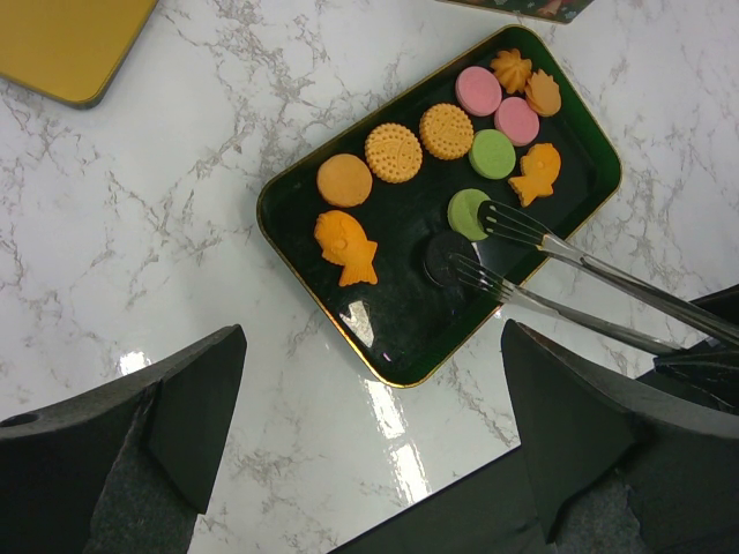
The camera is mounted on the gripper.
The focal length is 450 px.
| estimated depth of pixel (x=412, y=308) (cm) | 35.8 |
| line length pixel (x=412, y=308) to pixel (x=667, y=506) (cm) | 29.3 |
| spatial distance pixel (x=105, y=322) to pixel (x=393, y=345) (cm) | 19.8 |
| pixel (x=393, y=345) z-depth (cm) | 34.9 |
| viewer distance to pixel (x=222, y=189) (cm) | 32.4 |
| depth gap pixel (x=316, y=469) vs pixel (x=667, y=506) (cm) | 25.8 |
